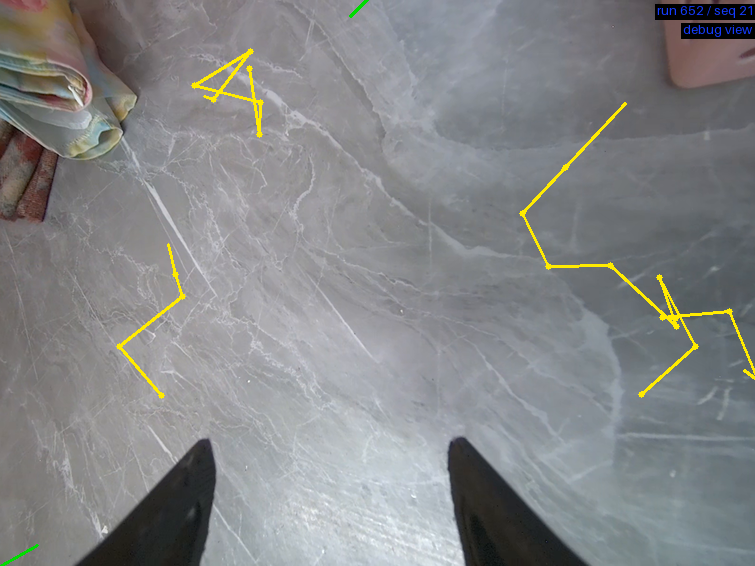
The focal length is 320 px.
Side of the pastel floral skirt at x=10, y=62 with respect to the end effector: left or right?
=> left
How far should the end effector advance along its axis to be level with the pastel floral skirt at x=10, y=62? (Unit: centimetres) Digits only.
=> 22.2
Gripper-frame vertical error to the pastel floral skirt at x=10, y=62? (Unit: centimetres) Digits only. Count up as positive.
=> +11.2
